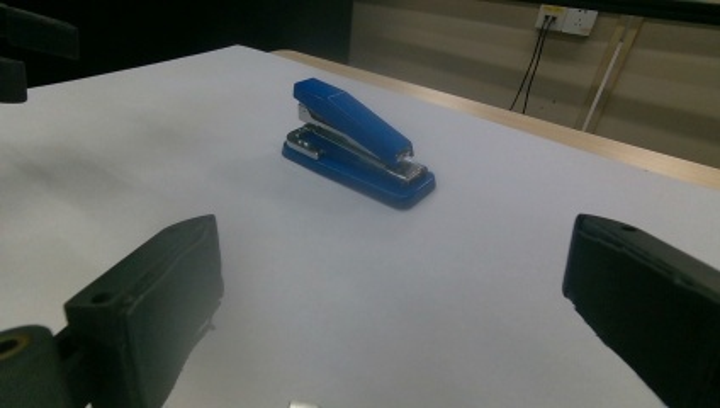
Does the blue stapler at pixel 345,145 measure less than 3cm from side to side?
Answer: no
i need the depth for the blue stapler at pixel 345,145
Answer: 29.5cm
